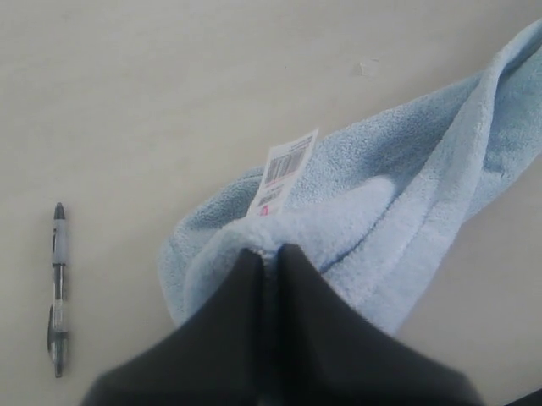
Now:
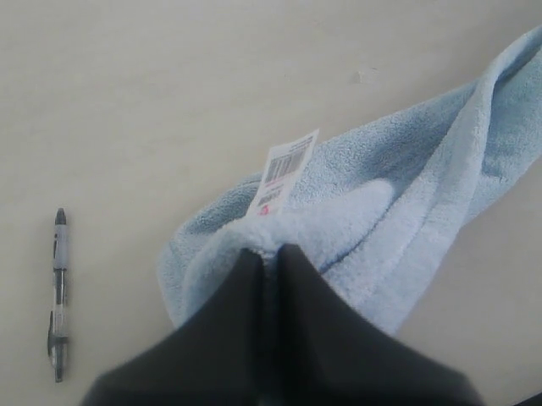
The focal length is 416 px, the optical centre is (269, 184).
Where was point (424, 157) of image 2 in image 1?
[427, 153]
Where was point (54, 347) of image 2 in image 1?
[54, 342]
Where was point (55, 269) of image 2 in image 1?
[54, 264]
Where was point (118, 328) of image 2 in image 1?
[117, 323]
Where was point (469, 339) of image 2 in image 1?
[469, 336]
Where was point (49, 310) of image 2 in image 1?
[49, 305]
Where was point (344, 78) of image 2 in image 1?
[345, 70]
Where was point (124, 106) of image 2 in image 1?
[123, 98]
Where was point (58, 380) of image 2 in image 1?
[57, 375]
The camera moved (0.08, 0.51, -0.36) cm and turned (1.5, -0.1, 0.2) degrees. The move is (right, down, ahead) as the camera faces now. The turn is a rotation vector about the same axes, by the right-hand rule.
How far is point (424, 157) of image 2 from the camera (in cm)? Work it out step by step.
Same point in image 1: (427, 153)
Lens distortion: small
Corrected for the turn = (427, 153) rotated by (-1.5, 0.1, -0.2) degrees = (427, 163)
Disparity in y = 163 − 157 = 6 px, too small to triangulate
Depth by eye ≈ 34.3 cm
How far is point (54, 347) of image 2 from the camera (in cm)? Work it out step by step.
Same point in image 1: (54, 342)
Lens distortion: small
Corrected for the turn = (54, 342) rotated by (-1.5, 0.1, -0.2) degrees = (53, 355)
Disparity in y = 355 − 347 = 8 px, too small to triangulate
Depth by eye ≈ 32.7 cm
